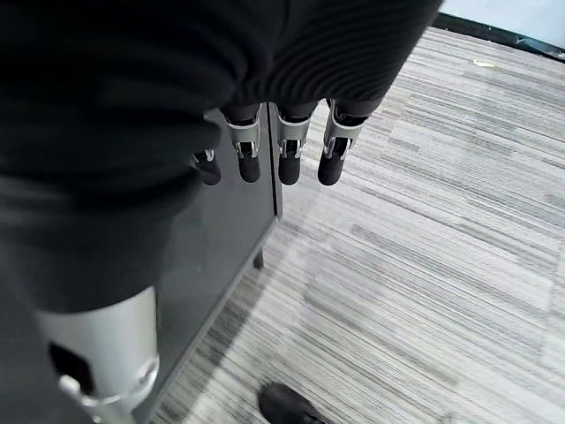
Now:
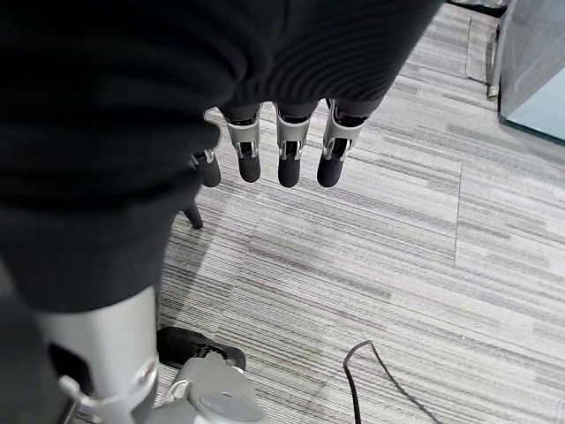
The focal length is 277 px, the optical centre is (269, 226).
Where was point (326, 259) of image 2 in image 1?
[386, 326]
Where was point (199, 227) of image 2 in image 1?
[260, 266]
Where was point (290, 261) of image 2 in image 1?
[345, 320]
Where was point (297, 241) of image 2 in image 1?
[356, 299]
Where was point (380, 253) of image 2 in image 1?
[450, 332]
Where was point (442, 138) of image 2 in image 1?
[539, 209]
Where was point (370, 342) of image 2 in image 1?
out of view
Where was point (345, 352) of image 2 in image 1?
out of view
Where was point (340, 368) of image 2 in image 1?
out of view
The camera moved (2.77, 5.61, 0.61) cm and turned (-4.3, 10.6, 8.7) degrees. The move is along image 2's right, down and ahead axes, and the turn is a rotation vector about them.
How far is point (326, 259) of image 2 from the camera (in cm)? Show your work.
Match in image 1: (386, 326)
Lens distortion: small
Without the rotation = (386, 326) rotated by (4.3, -10.6, -8.7) degrees = (339, 284)
Disparity in y = 284 − 259 = 25 px
Pixels from centre = 284 − 226 = 58 px
Depth = (focal length × move down − pixels from centre × move ahead) / disparity = (277 × 5.61 − 58 × 0.61) / 25 = (1553.97 − 35.38) / 25 = 1518.59 / 25 = 60.7 cm
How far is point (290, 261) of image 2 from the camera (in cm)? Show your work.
Match in image 1: (345, 320)
Lens distortion: small
Without the rotation = (345, 320) rotated by (4.3, -10.6, -8.7) degrees = (302, 286)
Disparity in y = 286 − 261 = 25 px
Pixels from centre = 286 − 226 = 60 px
Depth = (focal length × move down − pixels from centre × move ahead) / disparity = (277 × 5.61 − 60 × 0.61) / 25 = (1553.97 − 36.6) / 25 = 1517.37 / 25 = 60.7 cm
